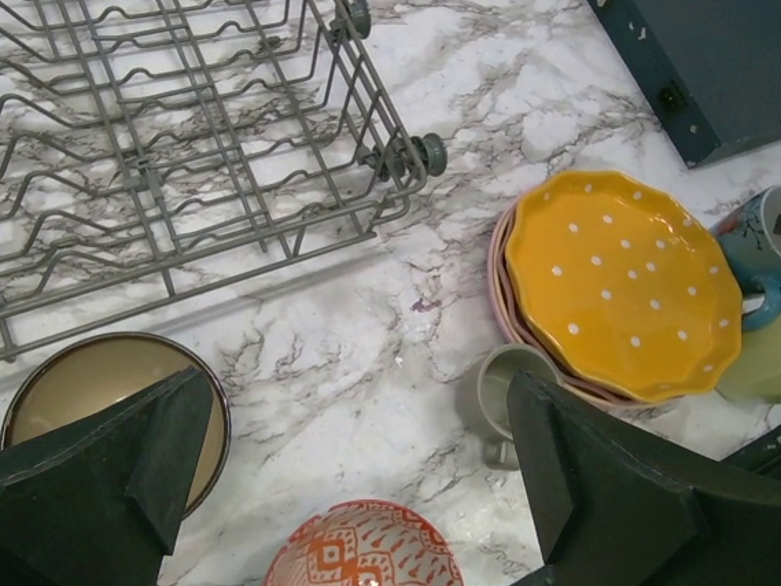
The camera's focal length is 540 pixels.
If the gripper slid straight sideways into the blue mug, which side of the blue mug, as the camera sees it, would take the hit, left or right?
left
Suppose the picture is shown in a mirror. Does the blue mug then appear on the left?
yes
